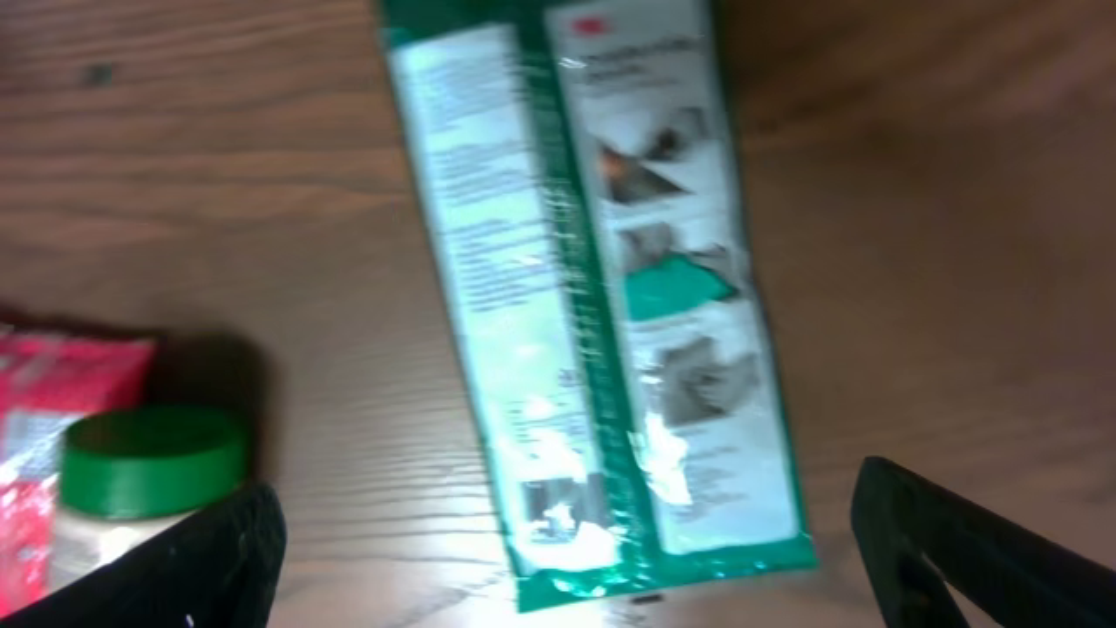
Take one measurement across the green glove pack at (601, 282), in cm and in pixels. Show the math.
Real size ≈ 12.9 cm
Opposite edges: (451, 310), (748, 255)
Size in pixels = √((748 - 451)² + (310 - 255)²) = 302 px
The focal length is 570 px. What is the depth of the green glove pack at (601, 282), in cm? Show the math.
Distance from the camera = focal length × real size / size in pixels = 570 × 12.9 / 302 = 24.3 cm
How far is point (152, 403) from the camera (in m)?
0.275
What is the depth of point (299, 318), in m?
0.266
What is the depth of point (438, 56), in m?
0.236
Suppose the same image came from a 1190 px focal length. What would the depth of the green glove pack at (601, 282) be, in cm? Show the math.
Distance from the camera = focal length × real size / size in pixels = 1190 × 12.9 / 302 = 50.8 cm
